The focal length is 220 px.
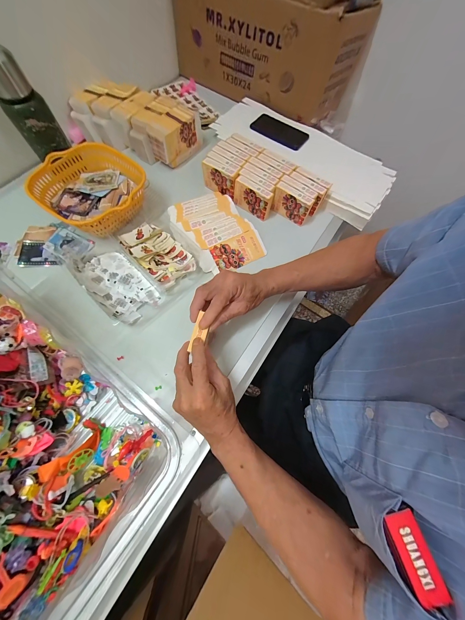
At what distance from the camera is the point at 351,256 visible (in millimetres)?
370

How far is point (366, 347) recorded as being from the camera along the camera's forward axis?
28.9cm

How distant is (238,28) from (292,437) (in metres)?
1.039

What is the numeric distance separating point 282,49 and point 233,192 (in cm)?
44.9

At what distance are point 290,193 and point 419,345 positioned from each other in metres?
0.406

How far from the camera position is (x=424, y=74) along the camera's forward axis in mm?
352

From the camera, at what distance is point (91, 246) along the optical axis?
47.4cm

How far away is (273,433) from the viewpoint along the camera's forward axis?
1.423 feet

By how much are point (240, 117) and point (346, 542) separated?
3.147ft

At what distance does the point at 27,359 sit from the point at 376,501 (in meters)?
0.487

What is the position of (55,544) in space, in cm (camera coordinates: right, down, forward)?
(-21.9, 29.1, 27.1)

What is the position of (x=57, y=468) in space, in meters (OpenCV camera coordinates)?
(-0.245, 0.222, 0.306)

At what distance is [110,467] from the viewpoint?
32.2cm

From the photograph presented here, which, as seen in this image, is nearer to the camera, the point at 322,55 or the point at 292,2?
the point at 292,2

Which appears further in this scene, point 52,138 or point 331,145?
point 331,145

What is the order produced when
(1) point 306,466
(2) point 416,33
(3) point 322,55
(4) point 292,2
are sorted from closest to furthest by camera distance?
(2) point 416,33
(1) point 306,466
(4) point 292,2
(3) point 322,55

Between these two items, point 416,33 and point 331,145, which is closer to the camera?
point 416,33

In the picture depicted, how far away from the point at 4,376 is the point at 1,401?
0.123 feet

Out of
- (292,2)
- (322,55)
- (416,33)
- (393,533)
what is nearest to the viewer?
(393,533)

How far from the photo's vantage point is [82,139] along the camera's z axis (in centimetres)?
62.5

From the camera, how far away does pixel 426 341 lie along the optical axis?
222 millimetres

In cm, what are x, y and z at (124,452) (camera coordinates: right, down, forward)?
(-16.2, 21.4, 33.0)

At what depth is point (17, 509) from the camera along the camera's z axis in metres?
0.286
